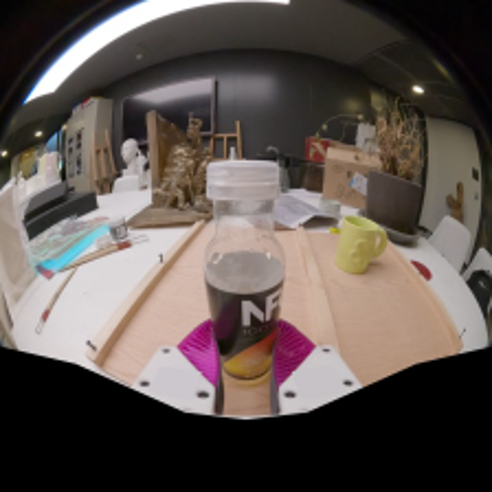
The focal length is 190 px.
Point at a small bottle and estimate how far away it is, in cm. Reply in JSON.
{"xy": [244, 264], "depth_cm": 8.9}
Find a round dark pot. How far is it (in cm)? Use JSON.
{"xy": [394, 203], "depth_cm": 44.7}
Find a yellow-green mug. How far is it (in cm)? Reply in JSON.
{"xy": [361, 242], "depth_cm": 30.4}
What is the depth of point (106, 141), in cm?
200.2
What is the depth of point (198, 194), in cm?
59.7
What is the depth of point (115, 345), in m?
0.17
